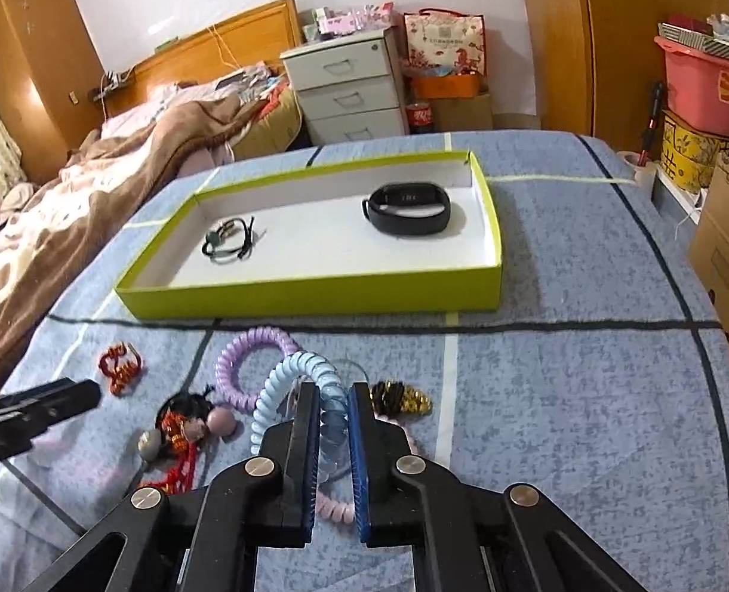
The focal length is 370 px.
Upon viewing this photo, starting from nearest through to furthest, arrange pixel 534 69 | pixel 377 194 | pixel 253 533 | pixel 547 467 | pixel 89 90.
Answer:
pixel 253 533 < pixel 547 467 < pixel 377 194 < pixel 534 69 < pixel 89 90

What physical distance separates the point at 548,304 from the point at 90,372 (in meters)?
0.329

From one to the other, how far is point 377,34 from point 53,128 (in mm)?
1929

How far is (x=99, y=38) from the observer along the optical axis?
58.21 inches

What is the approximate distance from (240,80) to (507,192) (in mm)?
1535

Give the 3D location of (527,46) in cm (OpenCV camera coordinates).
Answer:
(77.5, -113.1, 127.6)

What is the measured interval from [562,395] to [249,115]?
4.177 feet

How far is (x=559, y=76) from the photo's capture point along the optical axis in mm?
967

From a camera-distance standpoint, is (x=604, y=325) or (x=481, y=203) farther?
(x=481, y=203)

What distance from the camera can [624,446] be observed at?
12.5 centimetres

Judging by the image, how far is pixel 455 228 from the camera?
258 millimetres

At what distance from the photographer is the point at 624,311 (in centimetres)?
17.5

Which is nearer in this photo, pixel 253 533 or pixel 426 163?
pixel 253 533

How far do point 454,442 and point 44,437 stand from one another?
0.933ft

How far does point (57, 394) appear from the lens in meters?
0.145

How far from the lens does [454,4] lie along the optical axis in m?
1.220

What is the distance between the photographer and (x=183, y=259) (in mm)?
309

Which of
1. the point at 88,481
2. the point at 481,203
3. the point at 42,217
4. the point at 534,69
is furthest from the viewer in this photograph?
the point at 534,69

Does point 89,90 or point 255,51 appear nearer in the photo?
point 255,51

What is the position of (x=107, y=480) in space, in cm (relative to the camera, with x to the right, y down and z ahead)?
(-14.7, 10.8, 15.5)

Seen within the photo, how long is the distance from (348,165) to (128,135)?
70.46 inches

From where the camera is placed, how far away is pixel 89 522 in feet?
0.435

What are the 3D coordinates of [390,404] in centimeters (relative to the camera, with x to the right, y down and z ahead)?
(1.2, 4.9, 16.2)
